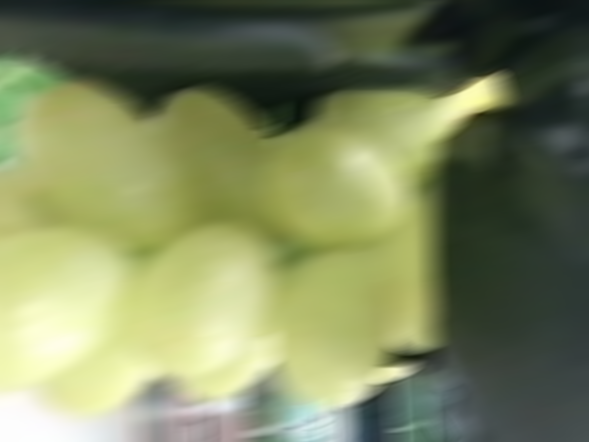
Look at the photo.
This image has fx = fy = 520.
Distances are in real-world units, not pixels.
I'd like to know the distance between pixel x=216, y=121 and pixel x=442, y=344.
4.7 cm.

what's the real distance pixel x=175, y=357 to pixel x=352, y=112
4.5 cm.

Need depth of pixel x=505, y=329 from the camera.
6.6 cm.

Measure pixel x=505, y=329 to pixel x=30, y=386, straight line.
6.2 cm.

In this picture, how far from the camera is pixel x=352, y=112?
8.2 cm.

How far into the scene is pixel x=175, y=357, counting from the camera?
7.2 cm.

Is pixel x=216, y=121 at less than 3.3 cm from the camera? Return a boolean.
False

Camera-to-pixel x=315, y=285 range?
7.5 cm.

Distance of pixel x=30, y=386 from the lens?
6.6 cm.

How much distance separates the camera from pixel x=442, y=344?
7.6 cm.

